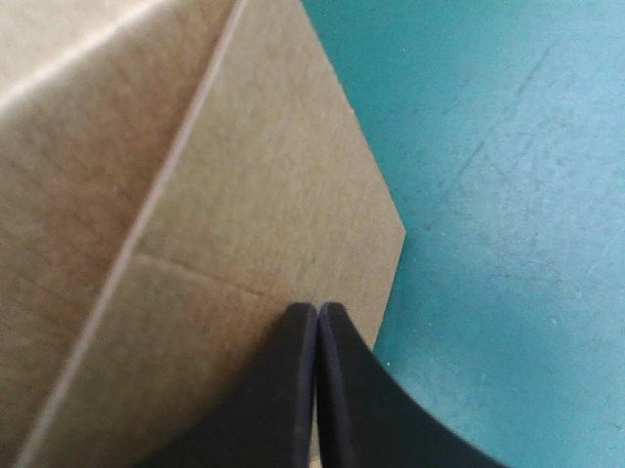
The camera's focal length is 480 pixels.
the board @ (195, 214) offset above or below gripper aim (wrist camera)	2 inches up
the board @ (195, 214) left-right relation to gripper	Left
